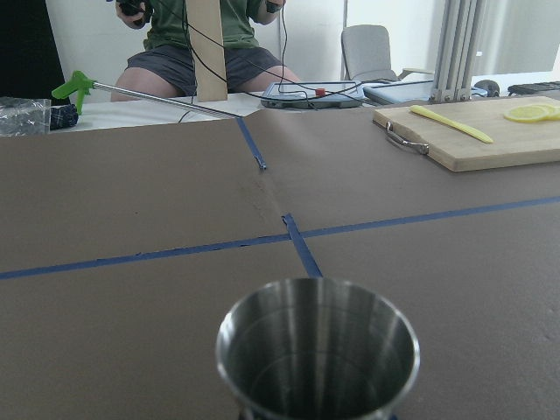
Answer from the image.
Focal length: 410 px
Taking depth into account, pixel (x=541, y=122) and pixel (x=542, y=384) are 48.8 cm apart.
Taking depth into account, pixel (x=467, y=246) and pixel (x=76, y=255) are 32.9 cm apart.
Taking depth into account, pixel (x=283, y=186) and pixel (x=197, y=152) are 16.7 cm apart.
The depth at pixel (x=283, y=186) is 45.3 cm.
Pixel (x=541, y=122) appears at a camera distance of 58.5 cm.
Pixel (x=467, y=246) is at a depth of 34.0 cm.
Seen from the camera, pixel (x=38, y=408) lies at a depth of 21.5 cm.
